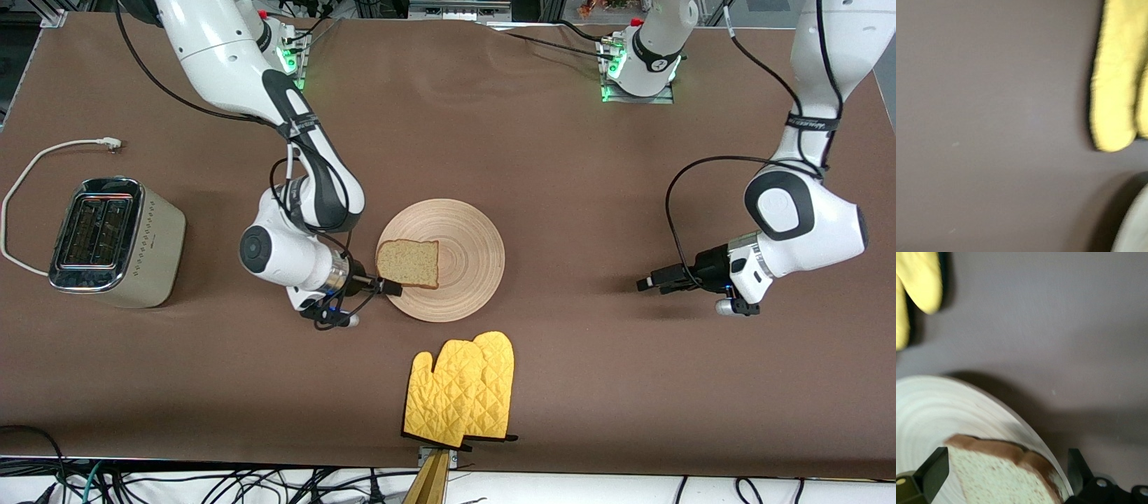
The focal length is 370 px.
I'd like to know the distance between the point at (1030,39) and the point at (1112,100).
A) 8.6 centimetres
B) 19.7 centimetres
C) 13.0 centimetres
C
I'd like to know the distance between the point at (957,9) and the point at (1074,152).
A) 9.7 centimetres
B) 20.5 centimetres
B
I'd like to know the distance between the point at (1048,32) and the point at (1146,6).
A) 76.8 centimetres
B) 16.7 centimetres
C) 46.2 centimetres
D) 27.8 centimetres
B
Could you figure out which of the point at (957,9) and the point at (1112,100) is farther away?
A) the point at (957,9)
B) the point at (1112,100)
B
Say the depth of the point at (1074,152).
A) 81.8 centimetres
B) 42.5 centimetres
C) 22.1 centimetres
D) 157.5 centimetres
B
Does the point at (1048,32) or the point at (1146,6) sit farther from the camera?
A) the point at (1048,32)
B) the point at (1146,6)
B
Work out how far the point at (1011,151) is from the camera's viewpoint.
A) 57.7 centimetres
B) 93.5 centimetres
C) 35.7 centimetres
C
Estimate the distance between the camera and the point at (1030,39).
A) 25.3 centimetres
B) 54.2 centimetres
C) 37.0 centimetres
C
